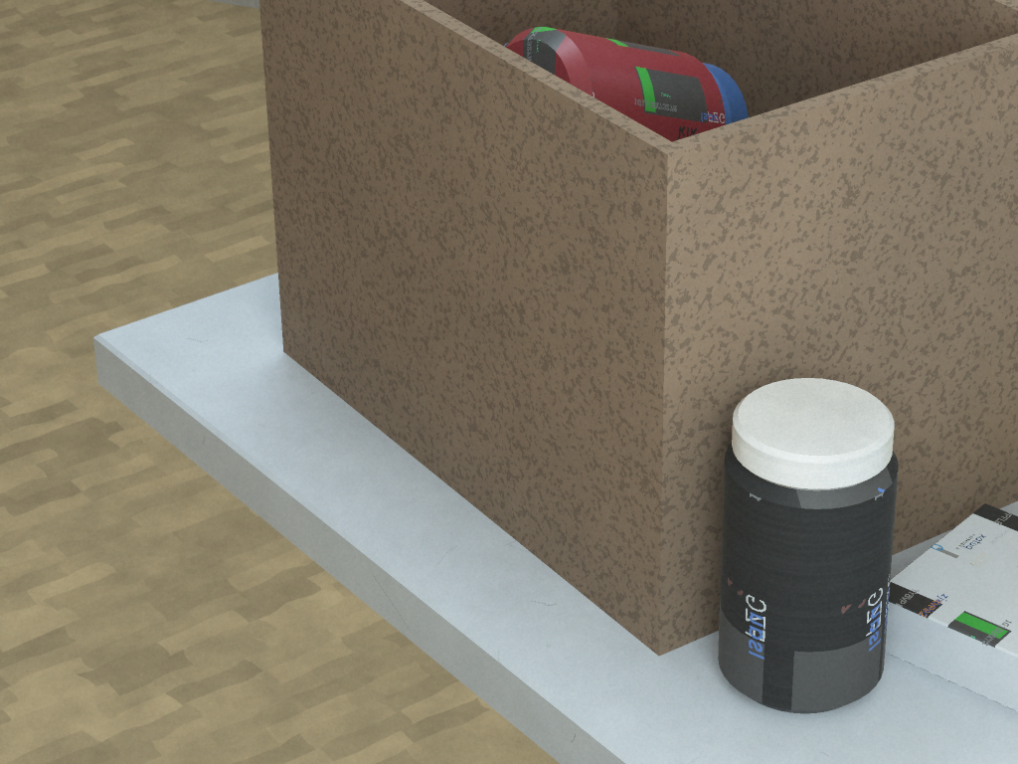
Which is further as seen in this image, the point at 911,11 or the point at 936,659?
the point at 911,11

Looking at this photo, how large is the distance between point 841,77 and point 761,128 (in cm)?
20.6

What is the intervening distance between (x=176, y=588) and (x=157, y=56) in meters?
1.406

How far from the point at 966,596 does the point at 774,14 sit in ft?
0.963

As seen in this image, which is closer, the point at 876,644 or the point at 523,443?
the point at 876,644

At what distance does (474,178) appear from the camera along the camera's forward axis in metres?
1.033

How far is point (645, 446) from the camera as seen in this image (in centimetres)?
98.4

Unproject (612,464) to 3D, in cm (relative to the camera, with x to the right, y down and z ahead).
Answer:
(4.1, 3.2, 100.9)

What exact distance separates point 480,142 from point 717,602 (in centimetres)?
20.6

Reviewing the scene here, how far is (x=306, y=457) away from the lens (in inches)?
45.54

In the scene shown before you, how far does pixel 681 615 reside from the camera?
102.1 cm

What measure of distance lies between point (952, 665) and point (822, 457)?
4.91 inches

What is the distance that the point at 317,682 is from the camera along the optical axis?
8.287ft

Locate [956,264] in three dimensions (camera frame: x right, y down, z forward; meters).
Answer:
(0.179, -0.047, 1.027)

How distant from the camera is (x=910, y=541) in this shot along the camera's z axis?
1.086 m

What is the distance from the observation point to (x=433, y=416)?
1.126 meters

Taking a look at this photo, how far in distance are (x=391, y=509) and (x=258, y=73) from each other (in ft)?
9.056

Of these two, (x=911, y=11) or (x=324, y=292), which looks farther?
(x=324, y=292)

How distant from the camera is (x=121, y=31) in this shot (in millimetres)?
3957

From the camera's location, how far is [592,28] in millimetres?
1255

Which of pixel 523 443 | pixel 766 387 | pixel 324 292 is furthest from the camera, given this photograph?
pixel 324 292

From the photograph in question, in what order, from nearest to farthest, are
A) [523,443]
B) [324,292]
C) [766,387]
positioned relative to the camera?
[766,387], [523,443], [324,292]

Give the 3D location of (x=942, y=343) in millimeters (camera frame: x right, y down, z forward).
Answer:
(176, -16, 1043)
